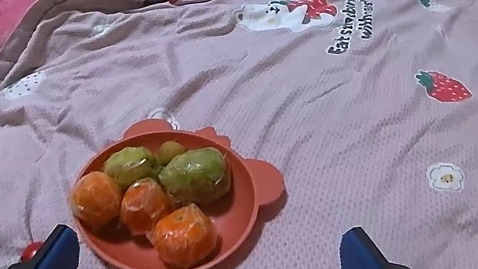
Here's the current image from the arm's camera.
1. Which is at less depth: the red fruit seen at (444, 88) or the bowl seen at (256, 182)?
The bowl
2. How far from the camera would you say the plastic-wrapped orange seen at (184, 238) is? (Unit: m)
0.207 metres
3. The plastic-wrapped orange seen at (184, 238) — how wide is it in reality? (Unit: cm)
4.2 centimetres
